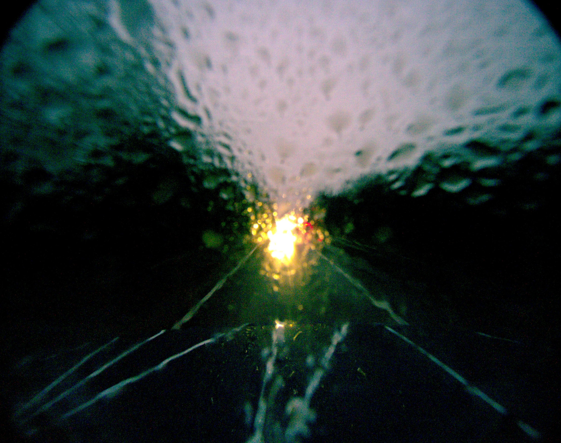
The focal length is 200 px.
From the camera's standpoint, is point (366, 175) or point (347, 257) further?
point (366, 175)

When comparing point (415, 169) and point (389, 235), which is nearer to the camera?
point (389, 235)

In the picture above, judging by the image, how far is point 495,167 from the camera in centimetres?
1824

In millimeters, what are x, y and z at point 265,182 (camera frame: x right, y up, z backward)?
(-5208, 13149, -62757)

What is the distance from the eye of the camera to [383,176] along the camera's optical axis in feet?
107

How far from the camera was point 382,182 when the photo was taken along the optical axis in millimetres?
26802

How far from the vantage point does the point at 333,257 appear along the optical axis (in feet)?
29.0

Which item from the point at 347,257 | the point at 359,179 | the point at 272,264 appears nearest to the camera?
the point at 272,264

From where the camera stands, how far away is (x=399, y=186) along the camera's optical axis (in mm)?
24981

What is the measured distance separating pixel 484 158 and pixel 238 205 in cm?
3694

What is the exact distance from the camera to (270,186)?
2402 inches

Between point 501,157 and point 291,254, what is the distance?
22.8m

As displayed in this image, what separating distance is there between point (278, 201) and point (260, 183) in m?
8.43

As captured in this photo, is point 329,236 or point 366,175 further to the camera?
point 366,175

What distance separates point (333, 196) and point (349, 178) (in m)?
11.4

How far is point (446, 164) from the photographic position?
1837 cm

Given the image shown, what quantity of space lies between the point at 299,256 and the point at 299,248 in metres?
2.54

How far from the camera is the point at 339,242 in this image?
14730 millimetres

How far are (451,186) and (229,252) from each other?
2072 cm

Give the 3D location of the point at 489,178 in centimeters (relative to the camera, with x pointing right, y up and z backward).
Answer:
(1769, 384, -1675)

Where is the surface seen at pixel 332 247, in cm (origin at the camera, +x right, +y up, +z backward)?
(312, -147, -1214)

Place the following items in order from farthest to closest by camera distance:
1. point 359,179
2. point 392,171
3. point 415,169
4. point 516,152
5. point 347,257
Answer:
point 359,179 → point 392,171 → point 415,169 → point 516,152 → point 347,257

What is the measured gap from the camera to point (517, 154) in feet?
54.7
